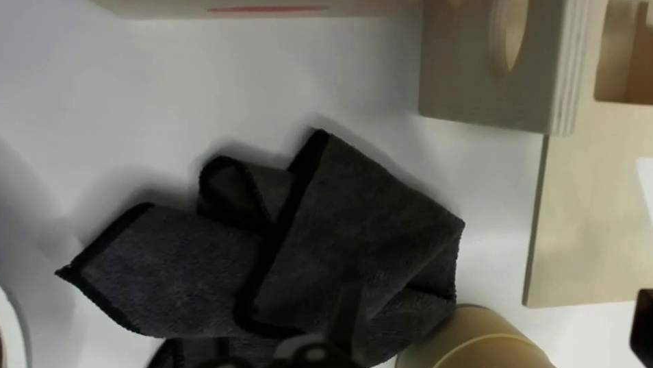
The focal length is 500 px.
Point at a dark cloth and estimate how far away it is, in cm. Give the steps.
Position in the image: (343, 238)
Edges: (136, 205), (454, 294)
Size in pixels = √((454 − 136)² + (294 − 205)²) = 330 px
Actual size ≈ 18.7 cm
Depth = focal length × actual size / size in pixels = 500 × 18.7 / 330 = 28.3 cm
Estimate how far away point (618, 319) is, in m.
0.387
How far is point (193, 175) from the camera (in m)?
0.268
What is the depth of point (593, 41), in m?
0.165
